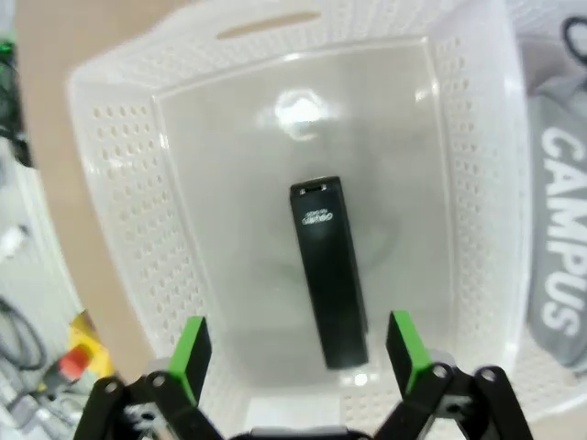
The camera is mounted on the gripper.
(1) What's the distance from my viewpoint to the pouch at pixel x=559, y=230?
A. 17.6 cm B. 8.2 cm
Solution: A.
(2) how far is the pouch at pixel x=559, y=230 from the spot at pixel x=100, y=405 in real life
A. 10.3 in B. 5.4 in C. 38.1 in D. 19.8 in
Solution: A.
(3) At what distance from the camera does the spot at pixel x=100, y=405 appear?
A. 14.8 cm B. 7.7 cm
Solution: B.
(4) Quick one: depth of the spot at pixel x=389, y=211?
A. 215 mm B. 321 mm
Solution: A.
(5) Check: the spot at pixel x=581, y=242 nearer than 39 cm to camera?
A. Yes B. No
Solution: A.
